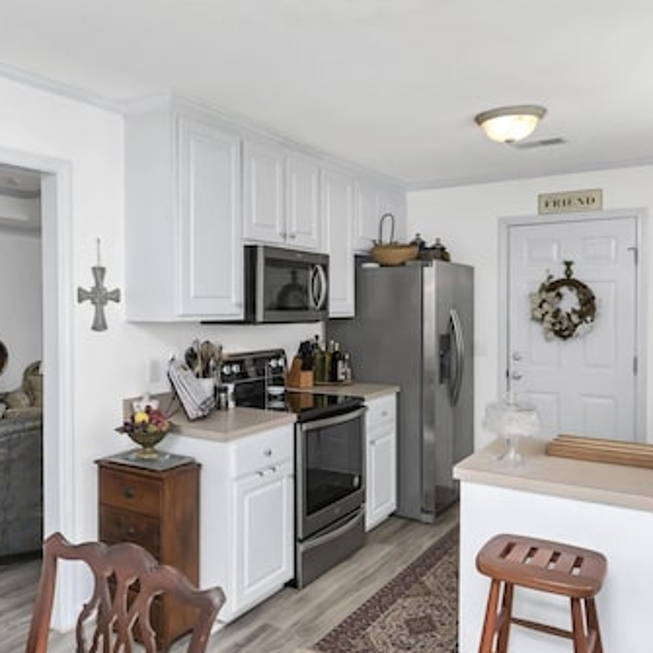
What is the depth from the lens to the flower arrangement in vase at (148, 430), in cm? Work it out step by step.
Edges: (167, 415), (136, 455)
Actual span across the line of sight ≈ 22.2 cm
Span in pixels = √((167 - 136)² + (455 - 415)²) = 51 px
Focal length ≈ 680 px
Depth = focal length × actual span / span in pixels = 680 × 22.2 / 51 = 296.0 cm
